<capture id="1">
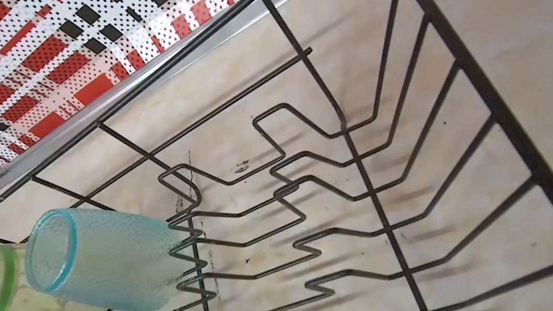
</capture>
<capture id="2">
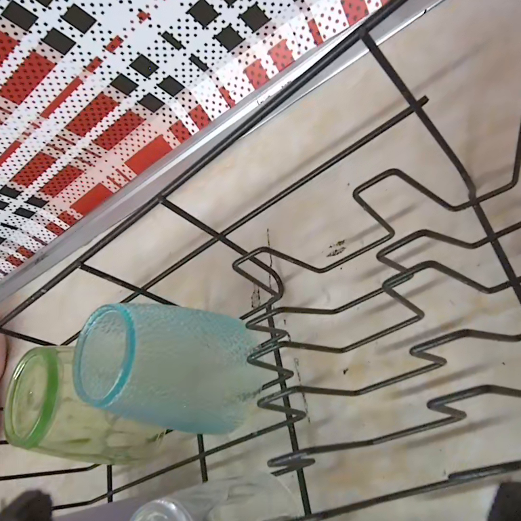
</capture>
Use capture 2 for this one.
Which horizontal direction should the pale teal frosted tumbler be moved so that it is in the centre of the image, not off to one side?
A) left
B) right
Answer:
B) right
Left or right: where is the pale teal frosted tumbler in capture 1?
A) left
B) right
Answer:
A) left
